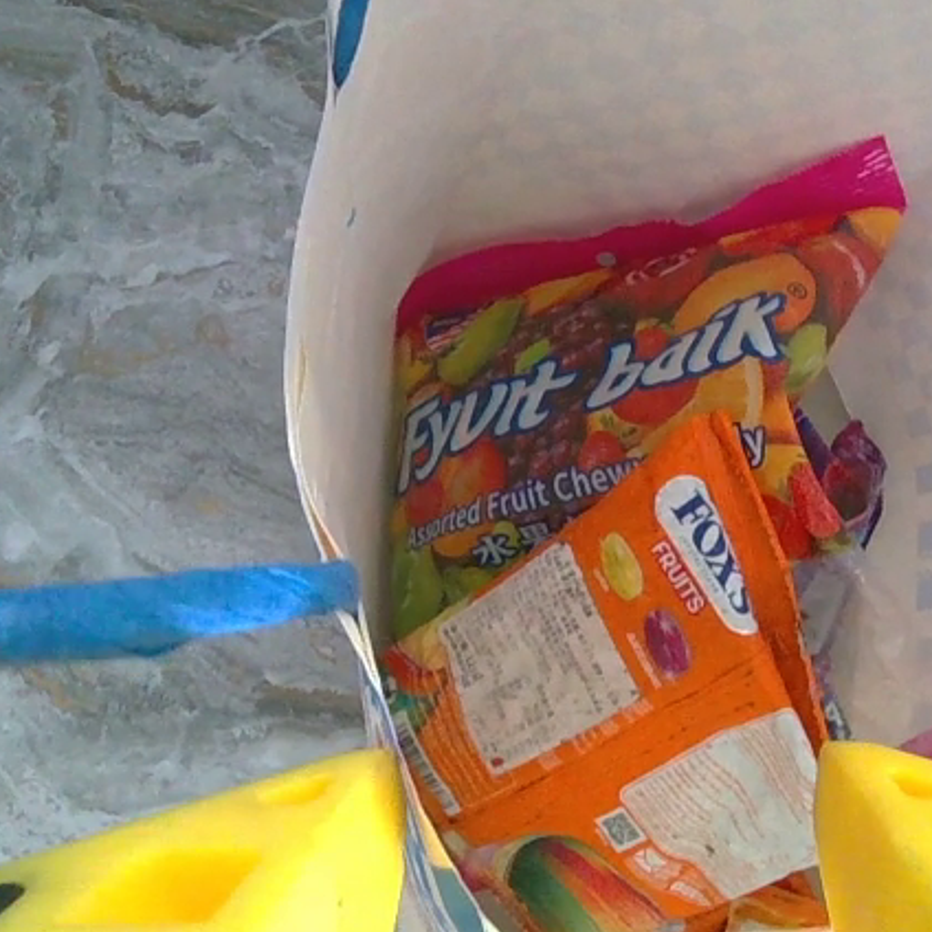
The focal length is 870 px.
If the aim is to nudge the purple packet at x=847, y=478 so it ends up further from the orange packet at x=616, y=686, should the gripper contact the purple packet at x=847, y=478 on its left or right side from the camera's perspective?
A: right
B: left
B: left

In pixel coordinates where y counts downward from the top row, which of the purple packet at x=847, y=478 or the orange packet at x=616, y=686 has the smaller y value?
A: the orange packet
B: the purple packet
B: the purple packet

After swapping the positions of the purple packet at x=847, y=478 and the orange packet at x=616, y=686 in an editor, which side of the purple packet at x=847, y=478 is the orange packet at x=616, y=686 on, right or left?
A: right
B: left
A: right

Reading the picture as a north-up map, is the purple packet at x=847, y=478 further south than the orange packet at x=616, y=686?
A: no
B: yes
A: no

